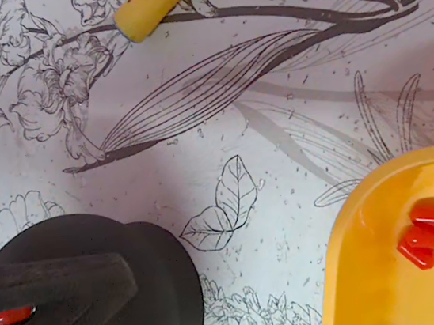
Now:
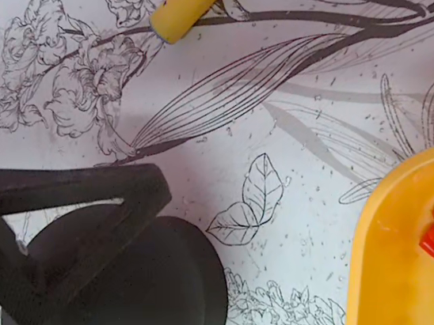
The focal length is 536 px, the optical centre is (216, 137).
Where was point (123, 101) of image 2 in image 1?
[90, 103]
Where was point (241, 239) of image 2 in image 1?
[215, 245]
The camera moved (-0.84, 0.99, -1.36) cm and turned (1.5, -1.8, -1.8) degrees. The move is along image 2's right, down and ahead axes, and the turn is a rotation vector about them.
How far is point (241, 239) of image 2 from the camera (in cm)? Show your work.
In image 1: (215, 245)
Lens distortion: small, but non-square pixels can throw off triangulation
Depth ≈ 34.8 cm
